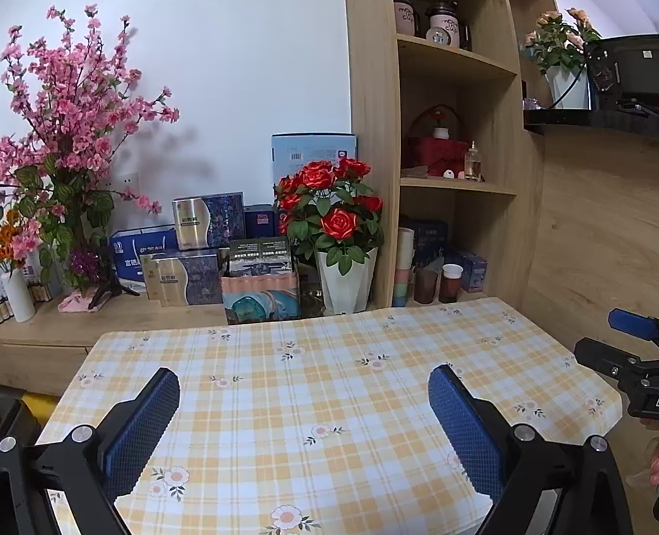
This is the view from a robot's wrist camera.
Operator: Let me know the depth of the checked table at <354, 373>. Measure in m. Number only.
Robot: 0.591
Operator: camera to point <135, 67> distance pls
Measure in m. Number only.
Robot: 0.766
